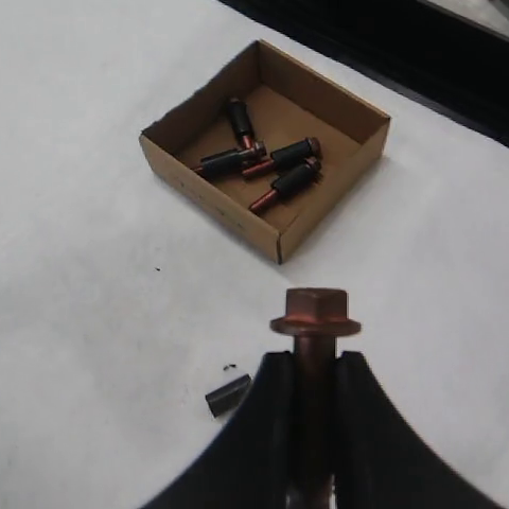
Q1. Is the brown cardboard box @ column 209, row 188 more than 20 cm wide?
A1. no

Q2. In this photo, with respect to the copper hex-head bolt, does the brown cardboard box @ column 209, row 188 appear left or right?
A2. left

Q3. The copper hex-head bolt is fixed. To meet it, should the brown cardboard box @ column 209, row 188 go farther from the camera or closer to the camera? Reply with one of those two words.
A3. closer

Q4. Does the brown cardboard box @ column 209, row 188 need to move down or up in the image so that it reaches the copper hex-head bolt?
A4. down

